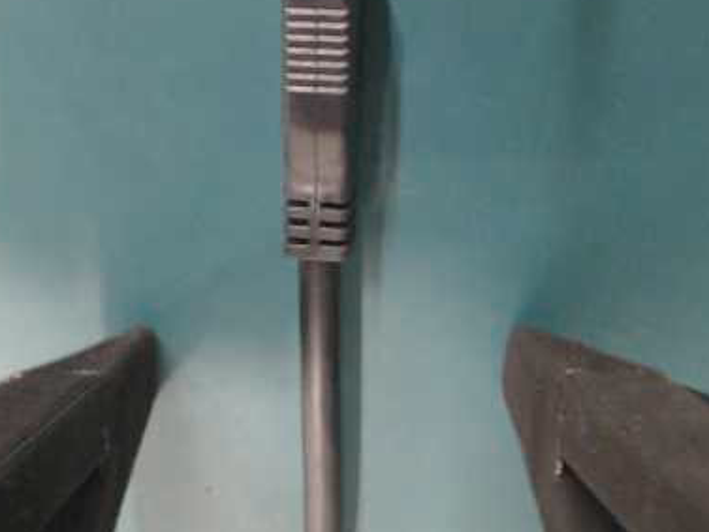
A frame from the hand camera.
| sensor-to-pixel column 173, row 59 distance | 15.1 cm |
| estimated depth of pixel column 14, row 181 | 15.8 cm |
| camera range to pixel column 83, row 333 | 16.6 cm |
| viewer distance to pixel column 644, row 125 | 15.3 cm |
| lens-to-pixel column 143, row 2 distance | 14.8 cm |
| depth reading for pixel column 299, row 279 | 15.9 cm |
